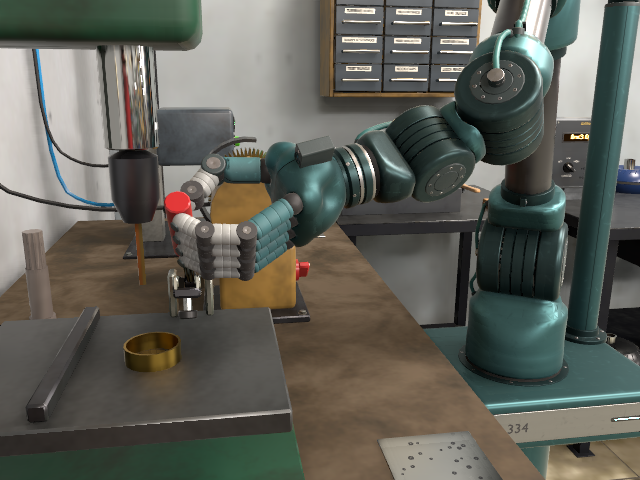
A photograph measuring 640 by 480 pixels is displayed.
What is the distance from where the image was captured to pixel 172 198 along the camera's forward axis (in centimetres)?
49.4

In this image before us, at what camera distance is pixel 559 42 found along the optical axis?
73.3cm

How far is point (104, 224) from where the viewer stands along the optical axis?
167.6cm

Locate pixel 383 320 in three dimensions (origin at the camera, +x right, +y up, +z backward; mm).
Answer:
(109, -138, -1013)

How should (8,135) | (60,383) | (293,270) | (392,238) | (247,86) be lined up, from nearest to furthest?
1. (60,383)
2. (293,270)
3. (8,135)
4. (247,86)
5. (392,238)

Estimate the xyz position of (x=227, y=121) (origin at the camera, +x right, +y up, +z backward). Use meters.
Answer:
(-0.216, 0.277, -1.383)

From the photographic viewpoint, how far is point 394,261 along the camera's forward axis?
259.1 centimetres

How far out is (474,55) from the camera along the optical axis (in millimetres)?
600

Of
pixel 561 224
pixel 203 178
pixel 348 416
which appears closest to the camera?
pixel 203 178

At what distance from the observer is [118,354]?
21.50 inches

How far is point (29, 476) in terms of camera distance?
1.847 feet

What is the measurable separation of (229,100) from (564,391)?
1.763 m

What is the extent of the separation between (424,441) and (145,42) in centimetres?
50.6

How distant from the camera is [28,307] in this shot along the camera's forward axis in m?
1.062

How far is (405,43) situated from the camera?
2.121m

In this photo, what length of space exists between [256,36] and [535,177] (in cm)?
166.4

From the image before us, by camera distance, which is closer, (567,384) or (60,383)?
(60,383)

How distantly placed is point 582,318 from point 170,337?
0.797 metres

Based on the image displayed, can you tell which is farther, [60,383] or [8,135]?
[8,135]

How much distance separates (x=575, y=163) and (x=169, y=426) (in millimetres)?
2110

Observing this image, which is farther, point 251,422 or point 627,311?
point 627,311

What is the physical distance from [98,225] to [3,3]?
4.415 feet

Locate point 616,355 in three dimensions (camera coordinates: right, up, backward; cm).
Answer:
(50.7, -19.8, -101.3)
